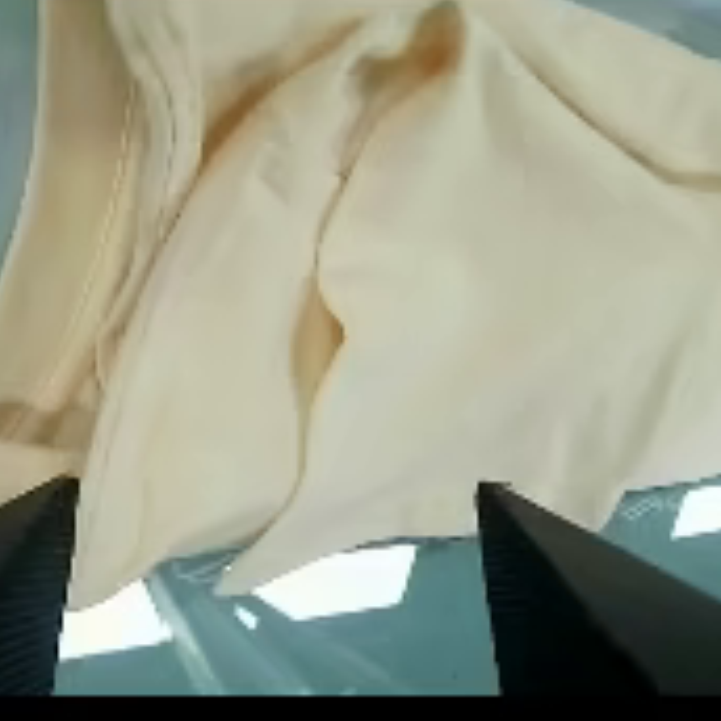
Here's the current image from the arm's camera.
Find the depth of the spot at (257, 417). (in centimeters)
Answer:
Approx. 28.7 centimeters.
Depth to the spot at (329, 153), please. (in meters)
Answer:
Approx. 0.267 meters.
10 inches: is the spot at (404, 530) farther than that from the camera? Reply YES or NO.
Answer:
YES.
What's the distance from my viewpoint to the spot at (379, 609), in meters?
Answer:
Approx. 0.353 meters.
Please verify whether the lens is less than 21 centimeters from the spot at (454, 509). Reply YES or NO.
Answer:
NO.
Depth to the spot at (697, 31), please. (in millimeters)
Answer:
Approx. 341 millimeters.
